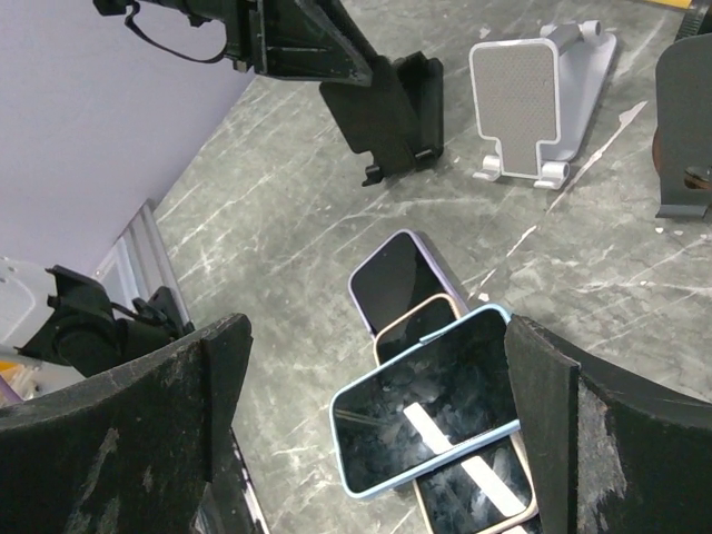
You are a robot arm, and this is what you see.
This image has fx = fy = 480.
Question: Is the surface at (142, 433) less than 20 centimeters away from where the picture was taken? (yes/no)
Answer: yes

Question: Who's closer to the camera, the blue-cased phone at (423, 415) or the surface at (201, 458)?
Answer: the surface at (201, 458)

Question: How far does the surface at (659, 149) lie from the point of view of this shot? Round it.
Answer: 26 centimeters

Question: Estimate, in the real 3D scene, the distance from the surface at (478, 296) to the blue-cased phone at (423, 415). Round it.
Answer: 10 centimeters

Question: farther from camera: the surface at (478, 296) or the surface at (65, 27)?
Answer: the surface at (65, 27)

Question: distance from camera to the surface at (137, 375)? Round it.
Answer: 10 centimeters

